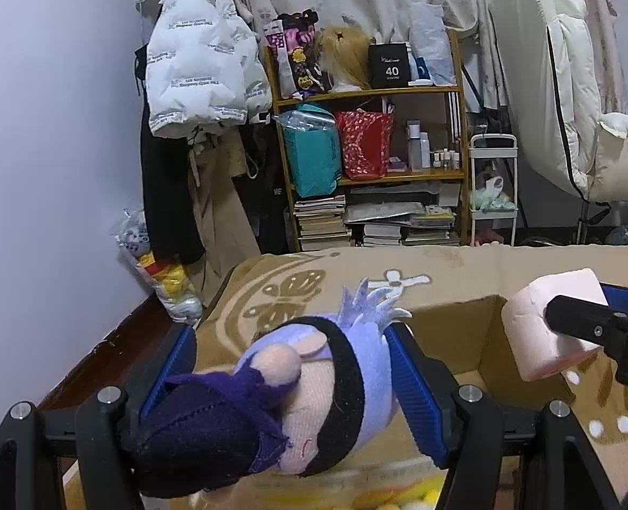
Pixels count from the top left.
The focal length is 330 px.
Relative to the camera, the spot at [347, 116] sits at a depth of 1.093 meters.
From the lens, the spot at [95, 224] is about 0.972 meters away.
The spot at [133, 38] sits 1.030 meters from the camera.
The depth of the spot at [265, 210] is 1.294 meters.
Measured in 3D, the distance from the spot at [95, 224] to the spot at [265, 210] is 0.663 meters.
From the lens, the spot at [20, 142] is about 0.648 meters away.
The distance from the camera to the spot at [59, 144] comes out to 0.795 meters.
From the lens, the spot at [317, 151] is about 1.101 meters away.
